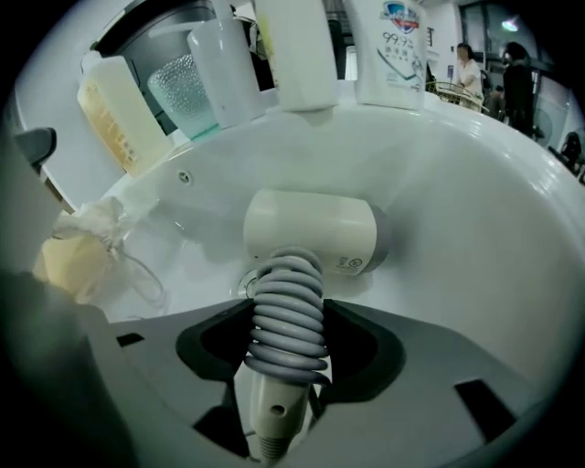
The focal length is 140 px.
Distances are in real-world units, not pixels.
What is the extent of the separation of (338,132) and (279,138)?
5.1cm

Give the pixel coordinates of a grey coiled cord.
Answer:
(288, 320)

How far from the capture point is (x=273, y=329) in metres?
0.069

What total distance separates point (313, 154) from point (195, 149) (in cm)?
13.9

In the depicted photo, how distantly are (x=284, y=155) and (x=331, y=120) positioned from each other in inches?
1.98

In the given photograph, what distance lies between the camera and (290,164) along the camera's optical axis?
121 mm

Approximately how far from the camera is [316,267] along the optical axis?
0.097m

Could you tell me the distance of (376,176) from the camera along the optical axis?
0.363ft

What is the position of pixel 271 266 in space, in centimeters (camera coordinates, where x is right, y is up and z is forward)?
(-1.5, -2.3, 9.2)

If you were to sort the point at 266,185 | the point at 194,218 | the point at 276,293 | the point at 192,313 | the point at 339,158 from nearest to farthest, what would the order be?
the point at 192,313 → the point at 276,293 → the point at 339,158 → the point at 266,185 → the point at 194,218

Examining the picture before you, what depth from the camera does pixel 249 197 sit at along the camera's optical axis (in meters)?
0.152

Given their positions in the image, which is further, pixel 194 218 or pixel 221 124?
pixel 194 218

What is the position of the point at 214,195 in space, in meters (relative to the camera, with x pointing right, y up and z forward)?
(-0.099, 0.047, 0.158)

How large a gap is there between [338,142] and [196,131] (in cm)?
16.6

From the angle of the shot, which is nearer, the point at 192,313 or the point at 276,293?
the point at 192,313

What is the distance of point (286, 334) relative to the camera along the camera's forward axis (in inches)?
2.63

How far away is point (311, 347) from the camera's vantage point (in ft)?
0.209

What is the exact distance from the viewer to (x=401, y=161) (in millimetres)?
93
